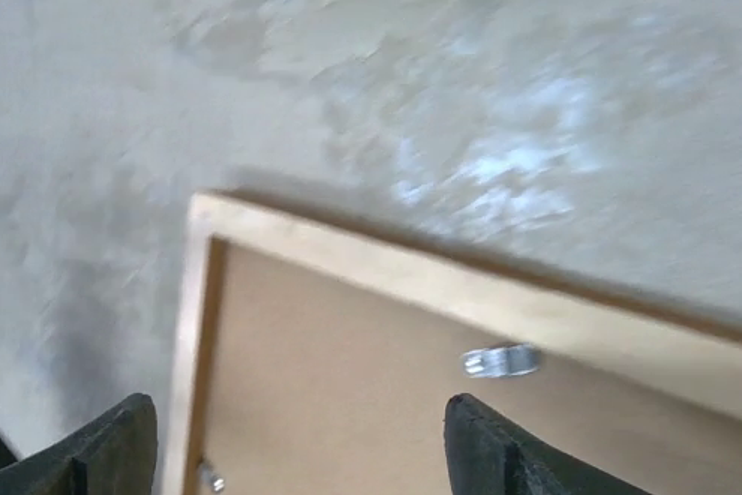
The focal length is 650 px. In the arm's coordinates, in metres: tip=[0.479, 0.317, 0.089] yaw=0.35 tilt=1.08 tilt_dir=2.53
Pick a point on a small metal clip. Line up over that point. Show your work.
Small metal clip: at (508, 360)
Going straight down, the gripper lands at: (466, 377)
Offset right in the picture ~ 0.014 m
Offset up in the picture ~ 0.007 m
Picture right, in the arm's axes = (cos(yaw), sin(yaw)) = (cos(0.35), sin(0.35)) = (0.939, 0.343)
Picture up, in the arm's axes = (-sin(yaw), cos(yaw)) = (-0.343, 0.939)
Move = offset right * picture right + offset up * picture up = 0.014 * (0.939, 0.343) + 0.007 * (-0.343, 0.939) = (0.011, 0.011) m
New position = tip + move = (0.479, 0.317) + (0.011, 0.011) = (0.490, 0.328) m
Length of the move = sqrt(0.011**2 + 0.011**2) = 0.016 m
Lined up to begin with (within 0.02 m)? 0.016 < 0.02, so yes
